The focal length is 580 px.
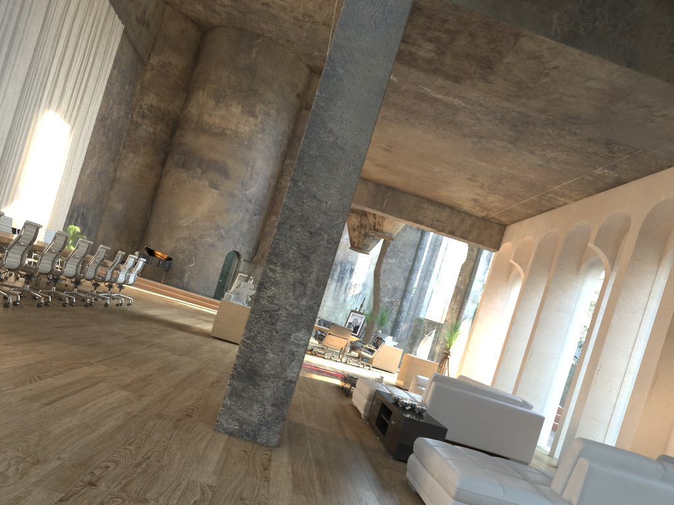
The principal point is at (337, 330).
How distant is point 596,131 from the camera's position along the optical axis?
5179 millimetres

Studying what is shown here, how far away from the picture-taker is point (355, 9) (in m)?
3.88

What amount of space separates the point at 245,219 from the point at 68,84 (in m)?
9.09

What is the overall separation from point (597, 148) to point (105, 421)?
6.33 metres

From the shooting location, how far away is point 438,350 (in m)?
59.8

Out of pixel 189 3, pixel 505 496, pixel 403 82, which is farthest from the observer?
pixel 189 3

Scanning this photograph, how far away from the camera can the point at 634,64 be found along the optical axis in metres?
4.07

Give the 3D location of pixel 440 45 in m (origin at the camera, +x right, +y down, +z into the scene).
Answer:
(0.81, -2.24, 4.55)

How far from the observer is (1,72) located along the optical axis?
14093 mm

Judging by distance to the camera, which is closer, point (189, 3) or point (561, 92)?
point (561, 92)

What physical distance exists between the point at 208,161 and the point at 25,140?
913cm

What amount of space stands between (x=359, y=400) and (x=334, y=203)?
10.8 ft

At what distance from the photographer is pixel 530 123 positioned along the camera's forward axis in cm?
682

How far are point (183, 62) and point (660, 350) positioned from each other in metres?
24.7

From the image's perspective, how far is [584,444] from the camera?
330cm

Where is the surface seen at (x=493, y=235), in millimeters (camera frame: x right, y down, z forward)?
(3217, -1955, 11903)

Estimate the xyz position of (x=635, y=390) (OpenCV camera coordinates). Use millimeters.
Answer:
(3228, 653, 6256)

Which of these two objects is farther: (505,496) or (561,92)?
(561,92)

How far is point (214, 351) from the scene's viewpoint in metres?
8.53

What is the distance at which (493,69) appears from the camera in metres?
4.65

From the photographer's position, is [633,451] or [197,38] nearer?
[633,451]

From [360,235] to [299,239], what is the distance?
55.8 feet

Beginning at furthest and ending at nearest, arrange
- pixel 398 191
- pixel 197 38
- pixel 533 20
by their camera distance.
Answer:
pixel 197 38
pixel 398 191
pixel 533 20
